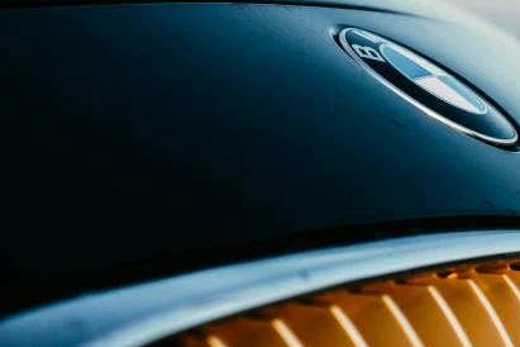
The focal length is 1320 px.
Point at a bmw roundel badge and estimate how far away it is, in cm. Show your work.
Pixel: (429, 88)
Edges: (340, 32), (515, 141)
Apparent size = √((515 - 340)² + (141 - 32)²) = 206 px
Actual size ≈ 8.8 cm
Depth = focal length · actual size / apparent size = 1320 · 8.8 / 206 = 56.4 cm
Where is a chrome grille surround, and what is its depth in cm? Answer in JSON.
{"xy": [124, 322], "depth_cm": 39.2}
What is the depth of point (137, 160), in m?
0.431
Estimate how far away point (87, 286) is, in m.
0.398
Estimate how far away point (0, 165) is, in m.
0.413
